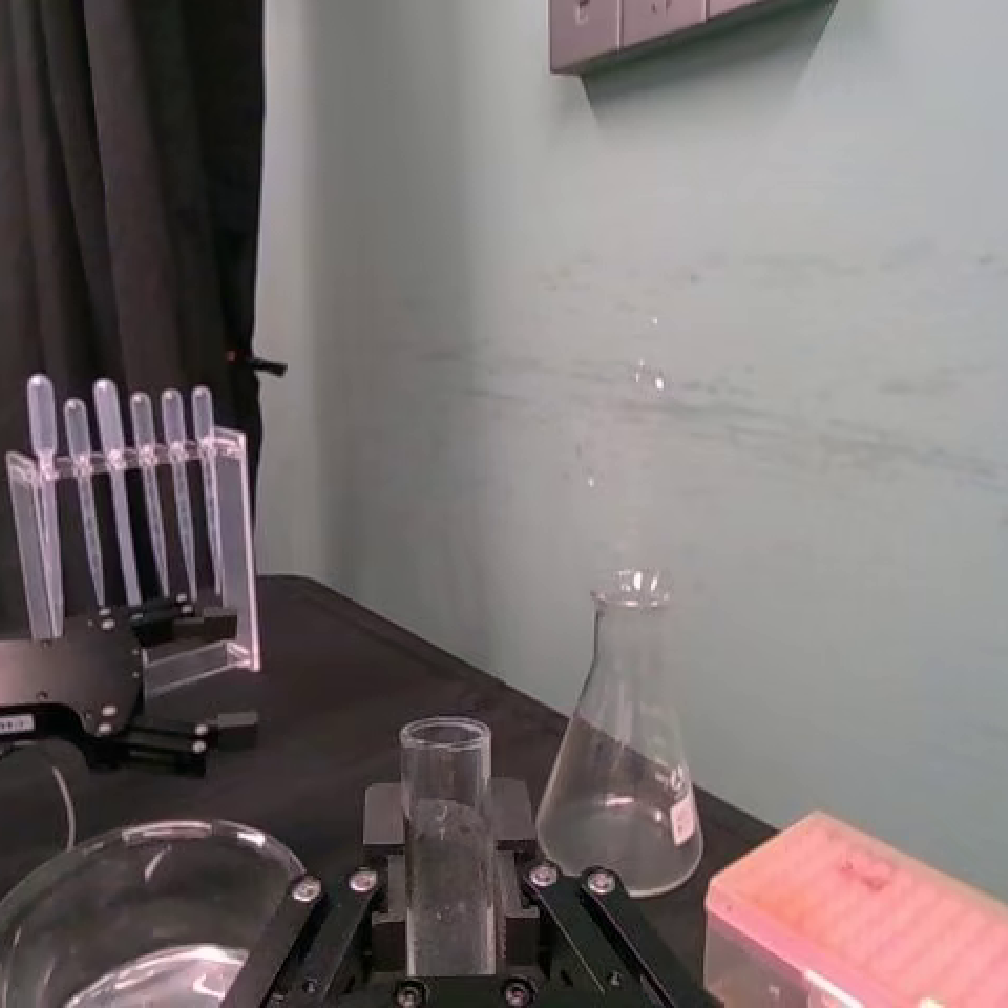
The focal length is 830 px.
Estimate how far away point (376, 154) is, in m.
1.118
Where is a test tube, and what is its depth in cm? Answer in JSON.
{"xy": [446, 750], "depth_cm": 15.4}
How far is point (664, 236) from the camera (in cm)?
76.4
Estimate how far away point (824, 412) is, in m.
0.669
